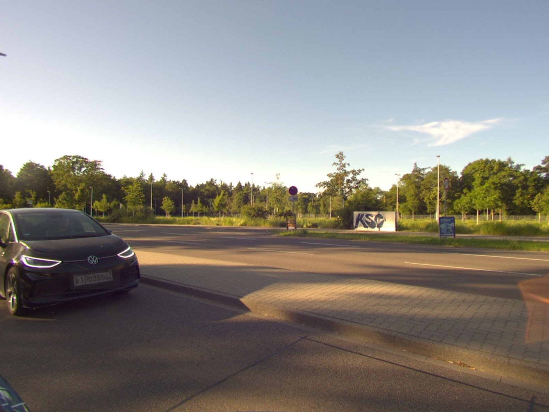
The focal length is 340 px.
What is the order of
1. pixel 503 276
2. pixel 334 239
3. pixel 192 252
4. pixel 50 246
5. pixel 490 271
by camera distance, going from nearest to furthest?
pixel 50 246
pixel 503 276
pixel 490 271
pixel 192 252
pixel 334 239

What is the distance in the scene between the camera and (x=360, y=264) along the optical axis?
9.17 m

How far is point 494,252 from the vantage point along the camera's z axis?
42.6 feet

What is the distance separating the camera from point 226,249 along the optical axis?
44.1 ft

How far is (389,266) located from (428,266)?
3.21ft

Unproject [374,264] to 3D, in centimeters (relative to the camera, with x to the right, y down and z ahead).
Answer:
(271, 153, 941)

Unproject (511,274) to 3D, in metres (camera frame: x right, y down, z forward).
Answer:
(5.27, 1.47, 7.83)

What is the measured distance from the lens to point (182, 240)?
60.1 feet

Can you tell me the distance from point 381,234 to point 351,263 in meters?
13.3

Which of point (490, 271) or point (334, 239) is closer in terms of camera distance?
point (490, 271)

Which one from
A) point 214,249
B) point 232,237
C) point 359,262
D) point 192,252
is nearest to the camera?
point 359,262

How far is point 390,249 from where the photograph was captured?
13.5m

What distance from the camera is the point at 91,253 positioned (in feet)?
17.3

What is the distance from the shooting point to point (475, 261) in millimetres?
9968

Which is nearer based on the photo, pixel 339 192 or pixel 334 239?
pixel 334 239

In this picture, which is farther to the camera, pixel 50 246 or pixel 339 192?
pixel 339 192

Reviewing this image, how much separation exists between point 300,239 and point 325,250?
239 inches

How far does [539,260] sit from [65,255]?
1183cm

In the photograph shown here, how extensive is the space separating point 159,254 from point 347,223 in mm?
18405

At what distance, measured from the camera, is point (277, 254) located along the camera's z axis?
11.6 m

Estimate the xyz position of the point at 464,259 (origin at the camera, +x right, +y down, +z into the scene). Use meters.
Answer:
(5.61, 1.53, 10.36)

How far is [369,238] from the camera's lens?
18101mm

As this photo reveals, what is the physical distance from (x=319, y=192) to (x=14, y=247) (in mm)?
25709
